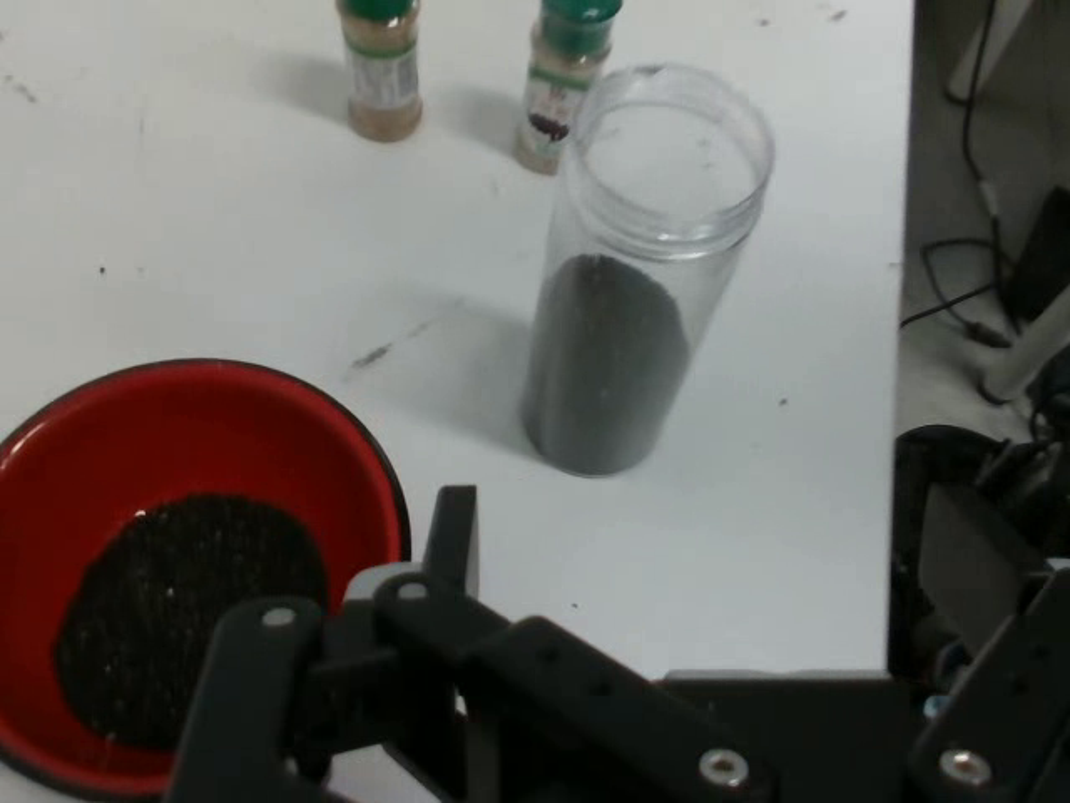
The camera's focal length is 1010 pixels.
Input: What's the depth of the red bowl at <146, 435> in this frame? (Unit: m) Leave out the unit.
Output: 0.39
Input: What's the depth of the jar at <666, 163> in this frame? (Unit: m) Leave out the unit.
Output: 0.32
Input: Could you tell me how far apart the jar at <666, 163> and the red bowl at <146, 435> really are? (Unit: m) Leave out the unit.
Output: 0.22
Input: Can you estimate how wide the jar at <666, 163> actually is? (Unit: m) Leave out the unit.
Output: 0.06
